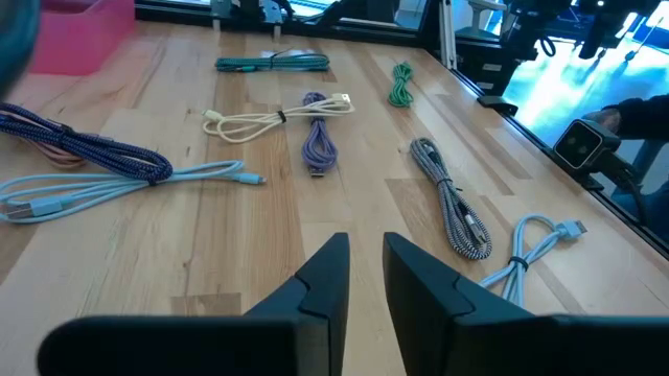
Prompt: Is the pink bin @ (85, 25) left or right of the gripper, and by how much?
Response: 291 mm left

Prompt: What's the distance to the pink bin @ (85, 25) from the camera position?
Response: around 372 mm

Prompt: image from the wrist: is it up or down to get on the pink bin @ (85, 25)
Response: up

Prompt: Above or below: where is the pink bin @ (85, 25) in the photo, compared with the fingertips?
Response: above

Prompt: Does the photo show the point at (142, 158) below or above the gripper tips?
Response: above

